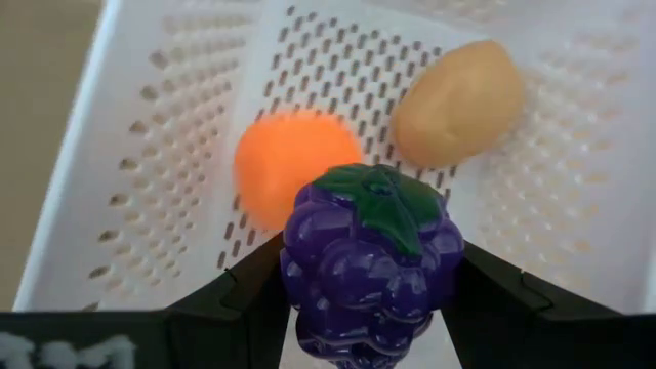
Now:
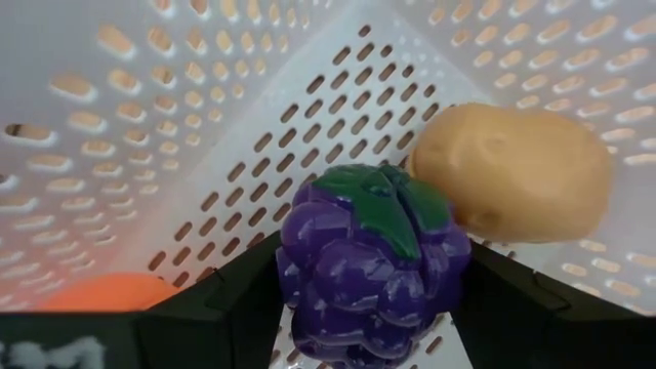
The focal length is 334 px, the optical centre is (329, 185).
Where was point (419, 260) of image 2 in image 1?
on the gripper
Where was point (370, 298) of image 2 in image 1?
moved
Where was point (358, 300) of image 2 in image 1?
moved
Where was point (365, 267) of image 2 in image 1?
moved
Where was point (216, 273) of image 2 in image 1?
on the gripper
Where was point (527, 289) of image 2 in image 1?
on the gripper
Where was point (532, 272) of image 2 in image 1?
on the gripper
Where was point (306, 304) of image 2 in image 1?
on the gripper
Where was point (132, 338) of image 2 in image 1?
on the gripper
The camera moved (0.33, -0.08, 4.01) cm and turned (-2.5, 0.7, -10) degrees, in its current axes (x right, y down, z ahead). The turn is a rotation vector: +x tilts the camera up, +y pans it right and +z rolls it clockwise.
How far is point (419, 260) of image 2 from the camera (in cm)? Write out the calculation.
Match in image 1: it moves with the camera, so can't triangulate
Depth ≈ 7.1 cm
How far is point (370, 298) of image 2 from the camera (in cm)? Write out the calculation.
Match in image 1: it moved, so can't triangulate
Depth ≈ 6.7 cm
